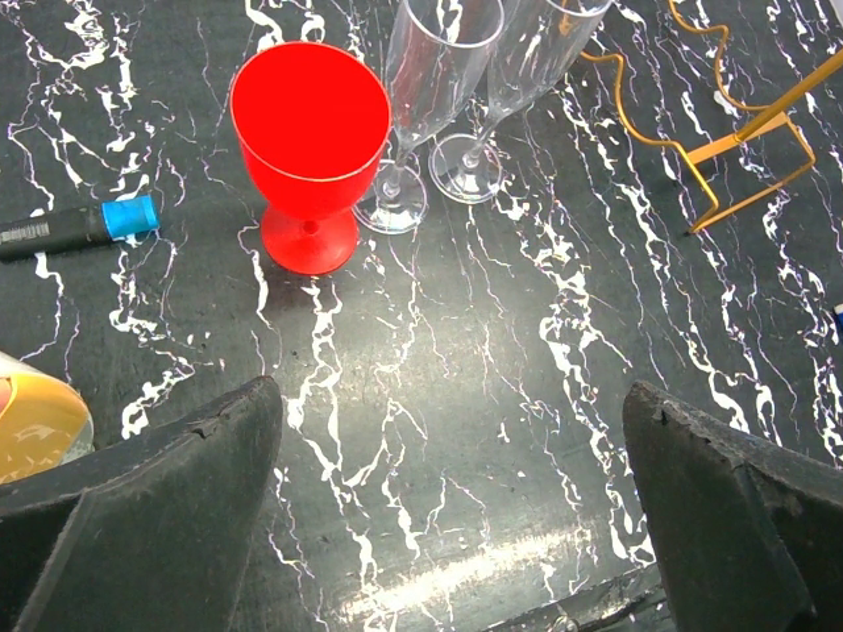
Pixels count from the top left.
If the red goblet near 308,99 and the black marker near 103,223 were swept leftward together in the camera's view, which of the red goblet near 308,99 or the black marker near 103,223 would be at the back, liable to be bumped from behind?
the red goblet

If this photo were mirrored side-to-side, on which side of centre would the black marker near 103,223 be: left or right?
right

